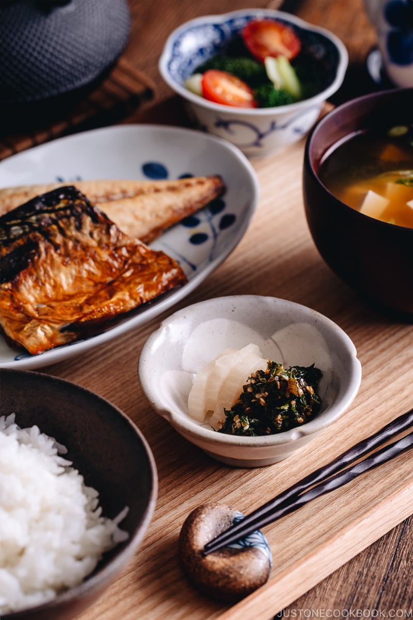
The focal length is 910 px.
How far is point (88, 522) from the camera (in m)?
0.363
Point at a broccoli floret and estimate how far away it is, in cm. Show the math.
Pixel: (237, 68)
Edges: (202, 62), (266, 74)
Apparent span = √((266 − 202)² + (74 − 62)²) = 65 px
Physical span ≈ 4.0 cm
Depth = focal length × physical span ÷ apparent span = 910 × 4.0 ÷ 65 = 56.0 cm
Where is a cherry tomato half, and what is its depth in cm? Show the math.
Pixel: (270, 39)
Edges: (242, 31), (300, 47)
Apparent span = √((300 − 242)² + (47 − 31)²) = 60 px
Physical span ≈ 3.8 cm
Depth = focal length × physical span ÷ apparent span = 910 × 3.8 ÷ 60 = 57.6 cm
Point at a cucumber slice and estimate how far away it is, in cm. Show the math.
Pixel: (283, 75)
Edges: (267, 56), (300, 97)
Apparent span = √((300 − 267)² + (97 − 56)²) = 53 px
Physical span ≈ 3.2 cm
Depth = focal length × physical span ÷ apparent span = 910 × 3.2 ÷ 53 = 54.9 cm
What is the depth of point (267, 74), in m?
0.558
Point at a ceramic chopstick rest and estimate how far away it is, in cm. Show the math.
Pixel: (226, 561)
Edges: (188, 516), (254, 589)
Apparent span = √((254 − 188)² + (589 − 516)²) = 98 px
Physical span ≈ 3.9 cm
Depth = focal length × physical span ÷ apparent span = 910 × 3.9 ÷ 98 = 36.2 cm
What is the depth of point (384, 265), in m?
0.419
